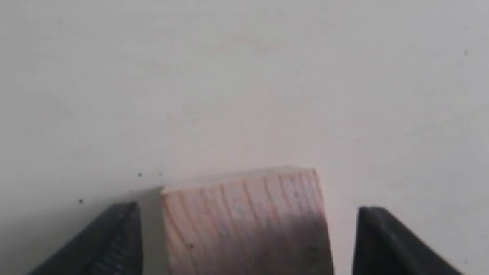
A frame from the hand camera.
(1) What is the current distance between the fingertips and the grainy wood cube? Answer in millimeters. Format: JSON
Solution: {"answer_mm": 12}
